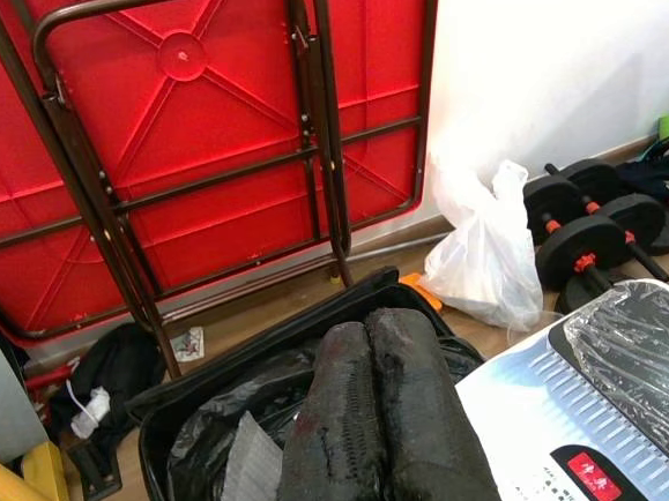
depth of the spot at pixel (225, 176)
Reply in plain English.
The range from the camera to the spot at pixel (225, 176) is 816 millimetres.
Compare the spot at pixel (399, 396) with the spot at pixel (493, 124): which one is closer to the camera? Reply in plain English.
In this photo, of the spot at pixel (399, 396) and the spot at pixel (493, 124), the one closer to the camera is the spot at pixel (399, 396).
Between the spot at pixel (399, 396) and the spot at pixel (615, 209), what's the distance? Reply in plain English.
The real-world distance between the spot at pixel (399, 396) and the spot at pixel (615, 209) is approximately 1140 millimetres.
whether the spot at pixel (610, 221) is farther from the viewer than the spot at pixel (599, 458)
yes
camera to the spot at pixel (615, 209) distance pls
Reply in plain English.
The z-distance from the camera to the spot at pixel (615, 209) is 1025 millimetres.
